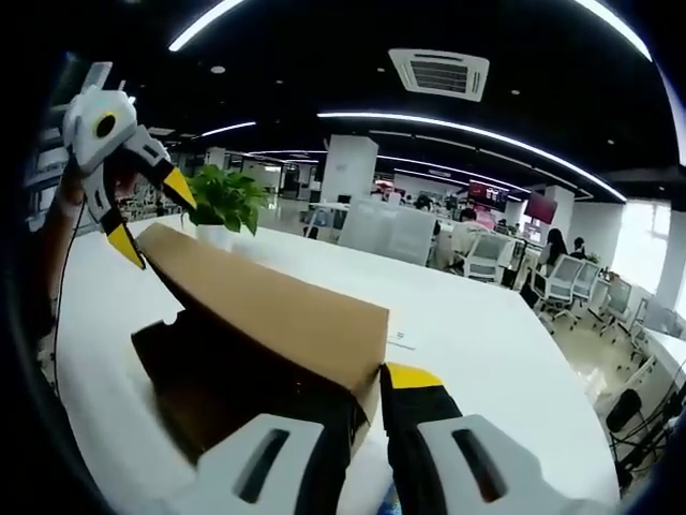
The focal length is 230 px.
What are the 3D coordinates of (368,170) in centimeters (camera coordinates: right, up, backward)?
(24.7, 236.8, -550.6)

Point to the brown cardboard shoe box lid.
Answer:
(268, 311)

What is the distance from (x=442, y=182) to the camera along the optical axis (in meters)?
5.171

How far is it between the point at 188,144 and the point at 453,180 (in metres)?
7.366

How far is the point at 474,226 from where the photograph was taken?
89.33 inches

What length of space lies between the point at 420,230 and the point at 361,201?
34.9cm

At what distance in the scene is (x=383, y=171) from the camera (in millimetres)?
5499

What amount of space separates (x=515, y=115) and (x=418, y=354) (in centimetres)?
362.1

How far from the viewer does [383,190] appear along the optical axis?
554.1cm

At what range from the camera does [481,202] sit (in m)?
2.918

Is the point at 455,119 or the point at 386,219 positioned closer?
the point at 386,219

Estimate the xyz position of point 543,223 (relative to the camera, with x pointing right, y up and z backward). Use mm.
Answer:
(2791, 575, -2526)

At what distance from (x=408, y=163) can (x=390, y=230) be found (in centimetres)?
493.7

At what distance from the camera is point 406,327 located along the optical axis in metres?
0.501

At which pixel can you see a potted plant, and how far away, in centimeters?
(225, 199), 60.8 centimeters

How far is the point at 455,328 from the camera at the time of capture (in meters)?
0.519

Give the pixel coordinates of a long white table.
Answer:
(472, 333)

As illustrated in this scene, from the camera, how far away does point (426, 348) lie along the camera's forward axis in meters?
0.433

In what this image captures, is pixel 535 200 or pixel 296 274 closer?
pixel 296 274

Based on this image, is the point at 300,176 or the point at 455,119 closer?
the point at 455,119
